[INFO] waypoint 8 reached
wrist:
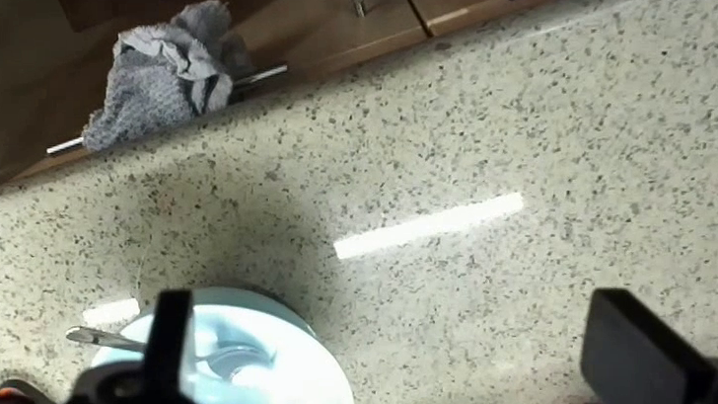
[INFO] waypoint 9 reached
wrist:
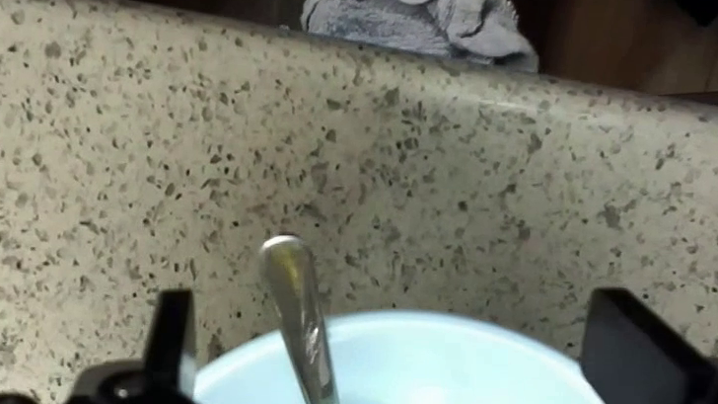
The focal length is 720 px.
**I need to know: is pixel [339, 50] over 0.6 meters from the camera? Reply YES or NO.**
NO.

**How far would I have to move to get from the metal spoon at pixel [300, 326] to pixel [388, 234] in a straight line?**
Approximately 0.099 meters.

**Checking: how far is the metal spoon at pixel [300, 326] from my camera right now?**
Approximately 0.182 meters.

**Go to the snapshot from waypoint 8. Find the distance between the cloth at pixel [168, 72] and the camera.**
Approximately 0.535 meters.

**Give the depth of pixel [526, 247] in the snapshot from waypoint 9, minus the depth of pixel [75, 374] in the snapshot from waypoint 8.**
-0.268 meters.

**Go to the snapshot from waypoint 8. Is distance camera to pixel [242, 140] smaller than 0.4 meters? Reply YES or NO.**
NO.

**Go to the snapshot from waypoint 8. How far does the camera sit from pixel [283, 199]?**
Approximately 0.494 meters.

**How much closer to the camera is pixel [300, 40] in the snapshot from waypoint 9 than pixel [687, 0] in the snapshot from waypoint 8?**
0.191 meters.

